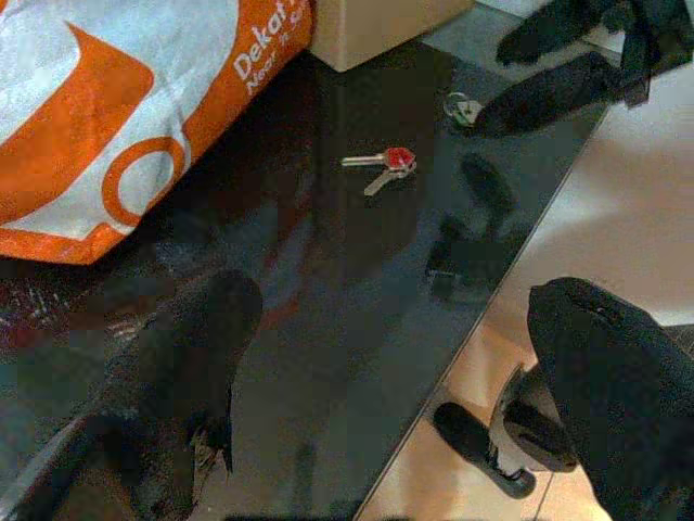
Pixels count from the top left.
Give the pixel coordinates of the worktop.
column 358, row 282

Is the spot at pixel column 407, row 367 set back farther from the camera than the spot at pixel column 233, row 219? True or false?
False.

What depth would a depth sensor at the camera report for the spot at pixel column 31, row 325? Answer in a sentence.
Measured from the camera, the spot at pixel column 31, row 325 is 10.1 inches away.

